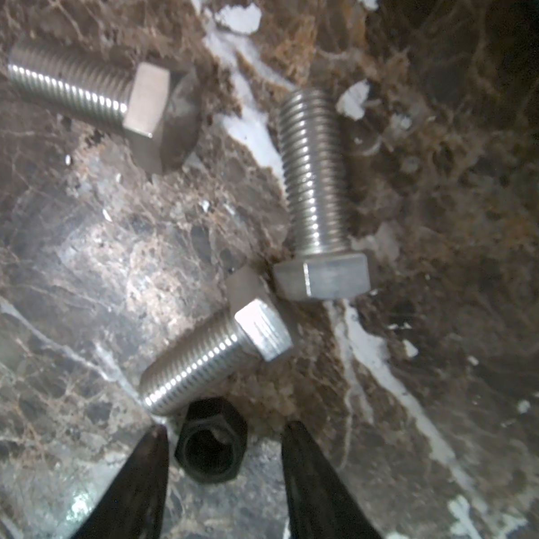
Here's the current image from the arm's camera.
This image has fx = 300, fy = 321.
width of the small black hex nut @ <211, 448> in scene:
2.0 cm
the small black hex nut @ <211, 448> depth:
10.0 cm
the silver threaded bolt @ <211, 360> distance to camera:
8.2 cm
